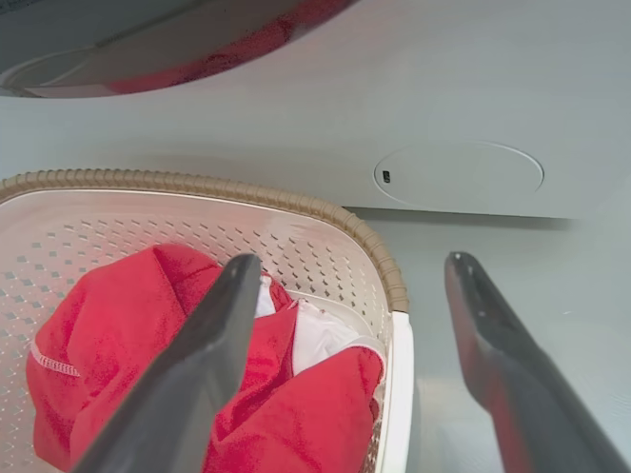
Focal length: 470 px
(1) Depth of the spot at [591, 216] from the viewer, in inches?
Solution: 14.5 inches
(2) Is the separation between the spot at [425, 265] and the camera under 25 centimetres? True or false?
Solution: False
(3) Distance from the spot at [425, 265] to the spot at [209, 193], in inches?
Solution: 7.5 inches
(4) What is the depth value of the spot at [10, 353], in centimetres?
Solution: 31.2 centimetres
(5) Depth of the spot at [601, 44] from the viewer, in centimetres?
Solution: 20.9 centimetres
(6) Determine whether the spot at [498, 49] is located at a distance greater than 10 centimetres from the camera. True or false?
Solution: True
